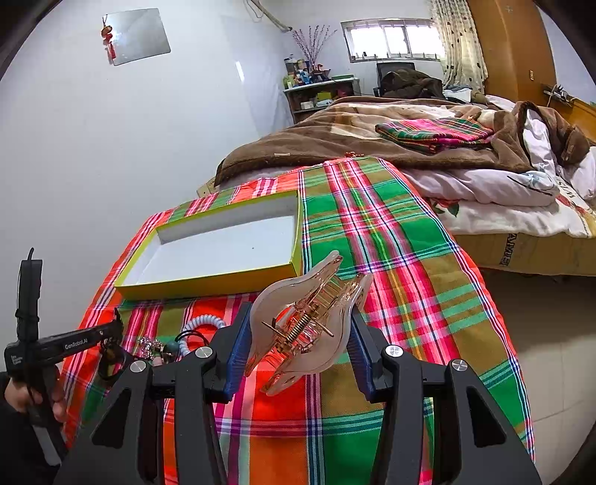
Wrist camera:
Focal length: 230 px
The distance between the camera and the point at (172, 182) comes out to 1029 mm.
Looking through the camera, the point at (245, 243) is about 301 mm away.
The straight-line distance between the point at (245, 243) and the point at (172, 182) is 990 mm.
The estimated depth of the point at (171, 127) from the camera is 953 mm.
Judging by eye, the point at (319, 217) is 304 mm from the camera.
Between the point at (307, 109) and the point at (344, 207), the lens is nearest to the point at (344, 207).
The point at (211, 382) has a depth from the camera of 62 mm.
